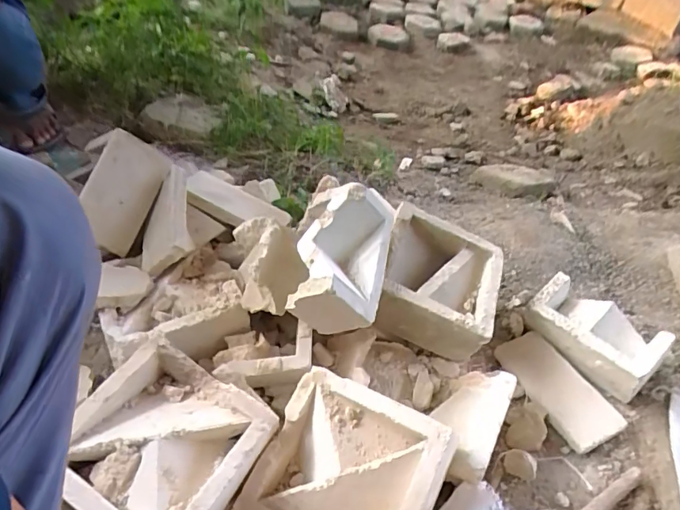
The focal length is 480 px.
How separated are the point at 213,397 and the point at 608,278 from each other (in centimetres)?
87.1

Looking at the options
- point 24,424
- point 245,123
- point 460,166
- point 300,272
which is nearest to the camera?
point 24,424

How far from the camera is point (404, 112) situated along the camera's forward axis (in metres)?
2.354

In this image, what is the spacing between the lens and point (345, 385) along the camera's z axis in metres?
0.620

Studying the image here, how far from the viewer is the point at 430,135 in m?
2.071

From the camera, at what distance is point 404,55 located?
265.7 centimetres

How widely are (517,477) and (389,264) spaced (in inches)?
14.29

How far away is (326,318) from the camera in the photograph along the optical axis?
68.8 centimetres

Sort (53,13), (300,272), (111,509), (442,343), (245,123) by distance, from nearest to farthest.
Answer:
1. (111,509)
2. (300,272)
3. (442,343)
4. (245,123)
5. (53,13)

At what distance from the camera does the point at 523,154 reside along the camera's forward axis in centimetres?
195.9

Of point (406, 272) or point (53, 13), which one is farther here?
point (53, 13)

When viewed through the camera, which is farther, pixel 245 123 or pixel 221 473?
pixel 245 123

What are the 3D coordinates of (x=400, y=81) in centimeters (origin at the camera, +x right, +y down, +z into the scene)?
(30.4, -86.3, 241.9)

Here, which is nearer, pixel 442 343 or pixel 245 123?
pixel 442 343

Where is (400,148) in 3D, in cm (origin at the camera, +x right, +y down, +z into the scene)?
(22.6, -39.5, 180.0)

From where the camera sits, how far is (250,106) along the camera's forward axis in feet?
4.432

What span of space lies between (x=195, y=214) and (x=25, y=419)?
567 mm

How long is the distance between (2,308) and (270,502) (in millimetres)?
430

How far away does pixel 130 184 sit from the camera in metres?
0.781

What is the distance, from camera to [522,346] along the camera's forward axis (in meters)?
0.857

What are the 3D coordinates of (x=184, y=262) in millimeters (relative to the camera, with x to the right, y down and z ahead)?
(-254, 12, 793)

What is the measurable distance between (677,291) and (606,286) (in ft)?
0.409

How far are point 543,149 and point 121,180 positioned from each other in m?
1.743
